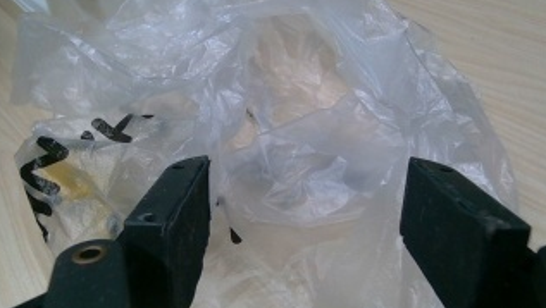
[INFO] sensor-to-surface at (545, 203) distance: 202 millimetres
[INFO] camera range to the surface at (254, 171): 198 millimetres
[INFO] the surface at (538, 200) camera range: 203 millimetres
